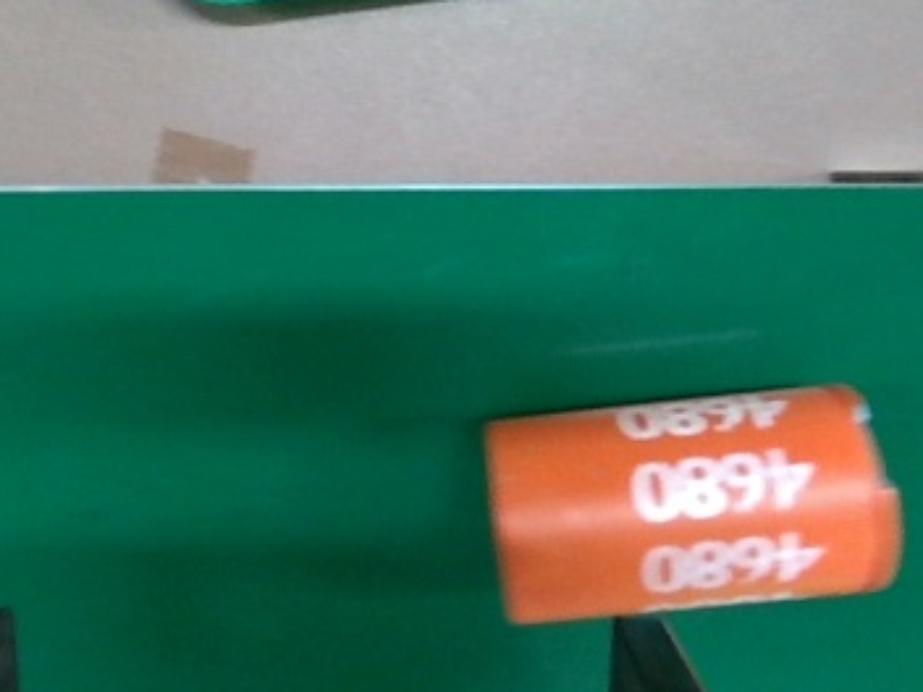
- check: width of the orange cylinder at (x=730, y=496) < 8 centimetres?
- Yes
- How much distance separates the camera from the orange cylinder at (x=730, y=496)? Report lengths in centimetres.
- About 21.2 centimetres
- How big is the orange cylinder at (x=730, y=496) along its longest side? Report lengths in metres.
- About 0.082 metres
